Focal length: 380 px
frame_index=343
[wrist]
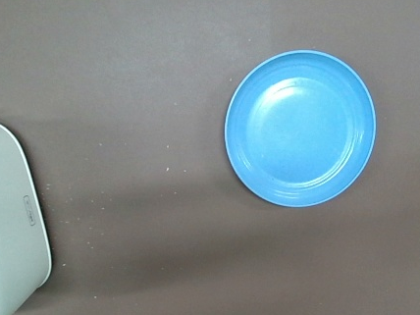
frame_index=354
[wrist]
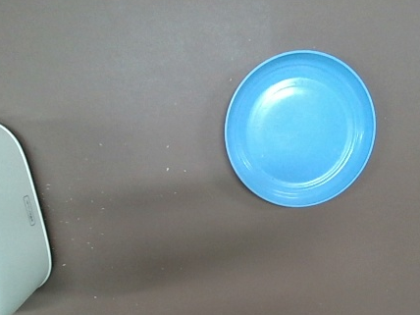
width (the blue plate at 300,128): 199 mm
